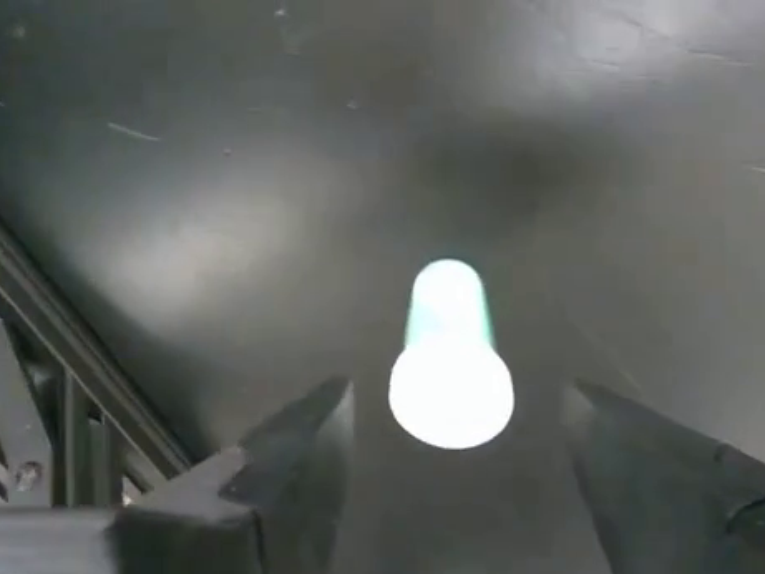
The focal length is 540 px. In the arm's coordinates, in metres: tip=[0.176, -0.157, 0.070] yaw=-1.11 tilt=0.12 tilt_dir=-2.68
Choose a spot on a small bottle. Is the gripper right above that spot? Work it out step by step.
Small bottle: at (452, 385)
Spot straight below the gripper: (458, 375)
Error right in the picture ≈ -0.001 m
Error up in the picture ≈ -0.002 m
Picture right, in the arm's axes = (cos(yaw), sin(yaw)) = (cos(-1.11), sin(-1.11)) = (0.445, -0.896)
Picture up, in the arm's axes = (-sin(yaw), cos(yaw)) = (0.896, 0.445)
Move = error right × picture right + error up × picture up = -0.001 × (0.445, -0.896) + (-0.002) × (0.896, 0.445) = (-0.002, 0.000) m
Goal = tip + move = (0.176, -0.157) + (-0.002, 0.000) = (0.174, -0.157) m
Length of the move = √((-0.002)² + 0.000²) = 0.002 m
Lined up (within 0.02 m)? 0.002 < 0.02, so yes
